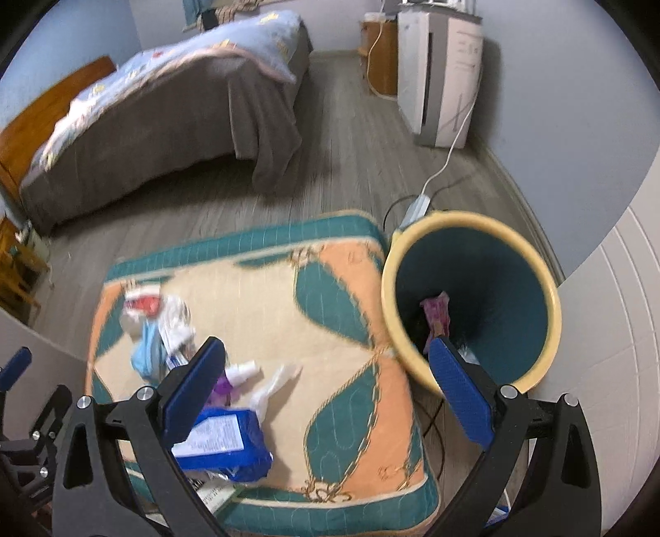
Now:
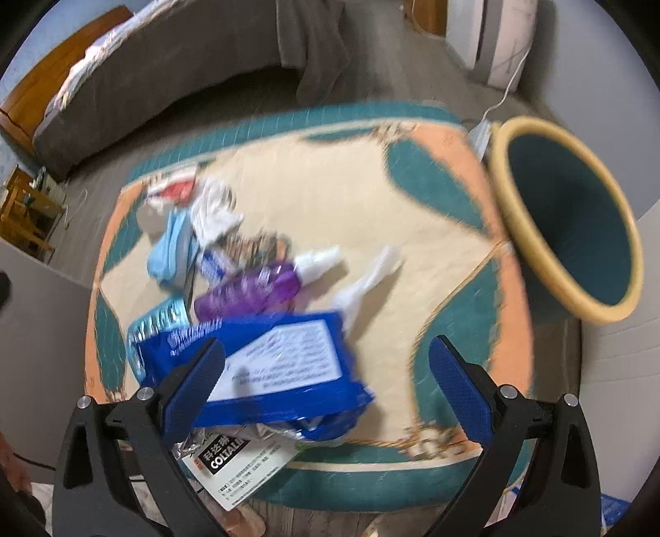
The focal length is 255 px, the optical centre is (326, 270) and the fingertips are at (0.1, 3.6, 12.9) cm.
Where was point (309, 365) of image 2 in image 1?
[227, 440]
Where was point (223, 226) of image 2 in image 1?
[182, 337]
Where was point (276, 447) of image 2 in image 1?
[221, 487]
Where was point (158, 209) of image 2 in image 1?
[134, 319]
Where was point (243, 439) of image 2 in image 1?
[201, 481]
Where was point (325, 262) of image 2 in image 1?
[246, 373]
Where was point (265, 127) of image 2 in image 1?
[209, 247]
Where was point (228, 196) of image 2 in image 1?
[184, 312]
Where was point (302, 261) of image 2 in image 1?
[230, 372]
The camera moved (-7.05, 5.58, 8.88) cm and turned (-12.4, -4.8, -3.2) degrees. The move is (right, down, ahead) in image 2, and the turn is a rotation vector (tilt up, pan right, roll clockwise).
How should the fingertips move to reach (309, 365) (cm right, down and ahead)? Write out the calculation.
Match in image 1: (227, 440)
Lens distortion: too large to triangulate
Depth by eye ≈ 12.7 cm
Right of the camera ≈ -0.9 cm
Down from the camera ≈ 5.0 cm
Offset = (right, down, depth) − fingertips = (-0.9, 5.0, 12.7) − (0.1, 3.6, 12.9) = (-1.0, 1.4, -0.2) cm
Between the fingers? maybe
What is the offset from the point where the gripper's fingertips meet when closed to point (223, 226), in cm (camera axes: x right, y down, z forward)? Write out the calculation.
Match in image 1: (182, 337)
Lens distortion: too large to triangulate
Depth by eye ≈ 23.2 cm
Right of the camera ≈ -10.1 cm
Down from the camera ≈ -4.3 cm
Offset = (right, down, depth) − fingertips = (-10.1, -4.3, 23.2) − (0.1, 3.6, 12.9) = (-10.2, -7.9, 10.3) cm
Between the fingers? no
